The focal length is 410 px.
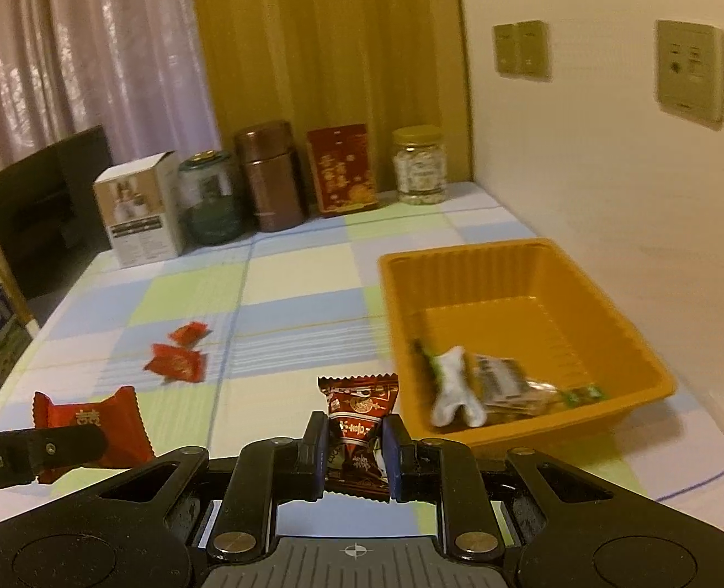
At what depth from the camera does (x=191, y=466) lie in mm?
77

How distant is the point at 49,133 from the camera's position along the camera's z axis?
1289 millimetres

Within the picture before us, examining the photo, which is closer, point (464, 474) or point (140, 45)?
point (464, 474)

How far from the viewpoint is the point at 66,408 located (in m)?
0.161

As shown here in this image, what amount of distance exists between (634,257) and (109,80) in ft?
5.965

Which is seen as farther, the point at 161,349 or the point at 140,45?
the point at 140,45

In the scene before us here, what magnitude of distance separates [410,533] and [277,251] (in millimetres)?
518

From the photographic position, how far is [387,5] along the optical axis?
654mm

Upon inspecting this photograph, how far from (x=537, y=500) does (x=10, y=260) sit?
4.195 ft

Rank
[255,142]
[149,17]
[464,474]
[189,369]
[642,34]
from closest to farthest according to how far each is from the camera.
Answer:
[464,474], [642,34], [189,369], [255,142], [149,17]

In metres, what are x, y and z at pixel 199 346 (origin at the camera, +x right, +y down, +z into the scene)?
(-0.201, 0.063, 0.483)

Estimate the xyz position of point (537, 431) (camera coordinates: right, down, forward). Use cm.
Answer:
(11.4, 8.7, 24.0)

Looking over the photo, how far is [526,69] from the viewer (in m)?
0.523

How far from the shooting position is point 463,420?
31.7 cm

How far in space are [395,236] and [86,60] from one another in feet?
5.204

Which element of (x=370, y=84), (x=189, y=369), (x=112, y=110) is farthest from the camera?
(x=112, y=110)

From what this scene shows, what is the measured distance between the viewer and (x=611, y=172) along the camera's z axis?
402mm

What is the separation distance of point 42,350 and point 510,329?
2.214 ft

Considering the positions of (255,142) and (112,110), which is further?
(112,110)

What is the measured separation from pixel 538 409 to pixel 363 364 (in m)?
0.182

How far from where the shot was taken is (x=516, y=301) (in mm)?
470

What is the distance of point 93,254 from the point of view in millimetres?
881

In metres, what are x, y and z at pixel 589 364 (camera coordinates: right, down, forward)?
(0.220, 0.064, 0.353)
